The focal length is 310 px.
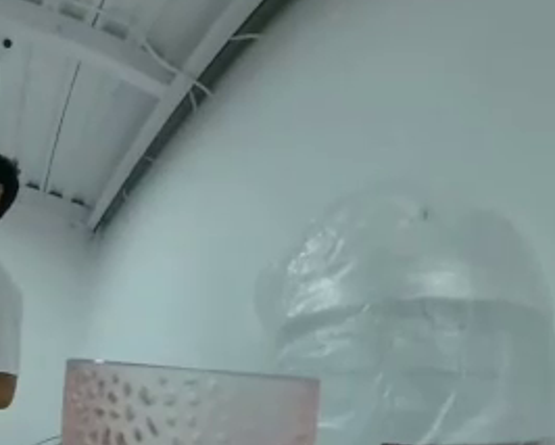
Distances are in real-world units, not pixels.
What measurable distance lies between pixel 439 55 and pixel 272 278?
1.943 feet

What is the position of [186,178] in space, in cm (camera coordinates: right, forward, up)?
(-39.3, 138.9, 20.5)

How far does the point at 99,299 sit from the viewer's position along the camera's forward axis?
5.950 feet

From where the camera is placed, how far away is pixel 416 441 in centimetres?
14.1

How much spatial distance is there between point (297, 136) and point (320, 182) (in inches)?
7.94

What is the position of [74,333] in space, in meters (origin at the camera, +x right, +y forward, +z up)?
(-1.600, 2.043, -0.830)

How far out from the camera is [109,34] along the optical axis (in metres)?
1.389

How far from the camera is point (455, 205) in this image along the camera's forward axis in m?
0.223

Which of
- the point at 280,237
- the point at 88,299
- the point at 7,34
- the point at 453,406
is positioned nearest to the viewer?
the point at 453,406

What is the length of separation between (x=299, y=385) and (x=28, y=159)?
9.299 feet

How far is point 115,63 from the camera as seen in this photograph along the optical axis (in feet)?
4.505

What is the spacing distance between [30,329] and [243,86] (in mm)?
2271

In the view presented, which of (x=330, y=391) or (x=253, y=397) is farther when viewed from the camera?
(x=330, y=391)

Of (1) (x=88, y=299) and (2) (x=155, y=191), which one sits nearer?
(2) (x=155, y=191)

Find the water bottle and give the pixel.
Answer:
(416,322)

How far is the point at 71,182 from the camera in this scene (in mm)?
2355

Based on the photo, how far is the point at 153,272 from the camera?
1.264 metres

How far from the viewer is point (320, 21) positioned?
102.9 centimetres
